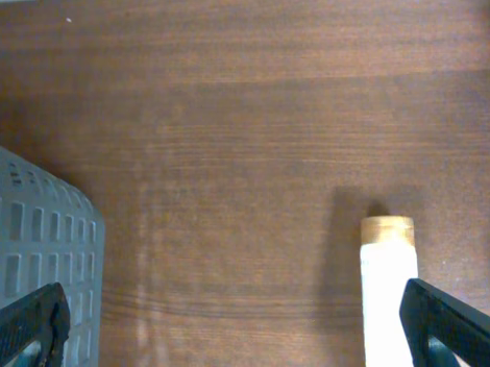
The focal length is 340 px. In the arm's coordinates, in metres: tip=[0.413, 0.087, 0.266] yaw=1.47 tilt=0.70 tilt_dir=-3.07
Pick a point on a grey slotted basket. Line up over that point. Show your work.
Grey slotted basket: at (4, 231)
Going straight down, the gripper lands at: (272, 271)
Gap right in the picture ≈ -0.168 m
Gap up in the picture ≈ 0.027 m
Picture right, in the arm's axes = (cos(yaw), sin(yaw)) = (cos(1.47), sin(1.47)) = (0.101, 0.995)
Picture up, in the arm's axes = (-sin(yaw), cos(yaw)) = (-0.995, 0.101)
Move = gap right × picture right + gap up × picture up = -0.168 × (0.101, 0.995) + 0.027 × (-0.995, 0.101) = (-0.044, -0.164) m
Goal = tip + move = (0.413, 0.087) + (-0.044, -0.164) = (0.369, -0.077) m
Length of the move = √((-0.044)² + (-0.164)²) = 0.170 m
Already lined up (within 0.02 m)? 0.170 ≥ 0.02, so no
